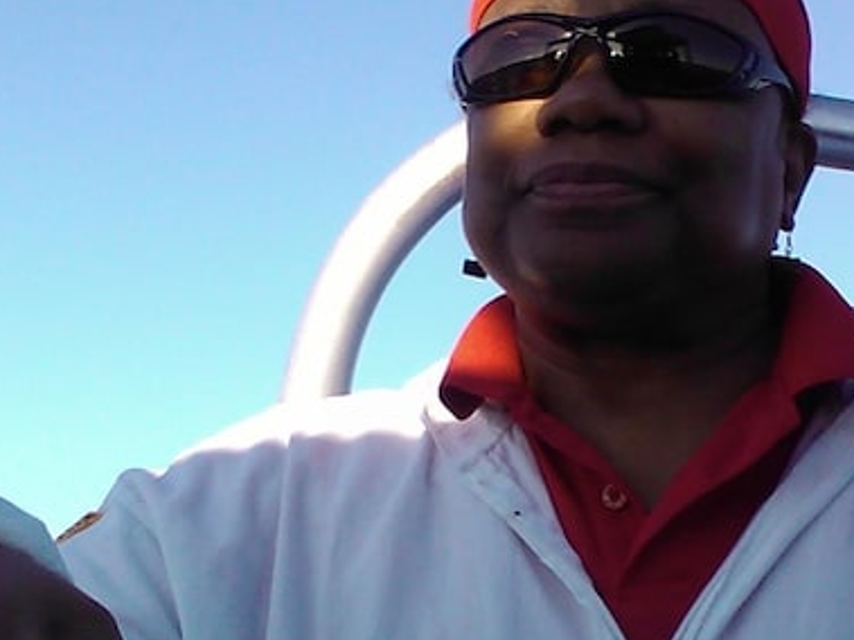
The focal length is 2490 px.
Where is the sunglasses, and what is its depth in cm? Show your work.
Position in the image: (623, 50)
Opposite edges: (454, 57), (776, 61)
Span in the image = sqrt((776 - 454)**2 + (61 - 57)**2) = 322 px
Physical span ~ 14.1 cm
Distance from the camera = focal length * physical span / span in the image = 2490 * 14.1 / 322 = 109.0 cm
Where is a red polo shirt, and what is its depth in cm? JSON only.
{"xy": [706, 483], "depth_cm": 102.1}
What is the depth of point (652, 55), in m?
1.088
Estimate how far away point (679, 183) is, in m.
1.076
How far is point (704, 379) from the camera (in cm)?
109.4
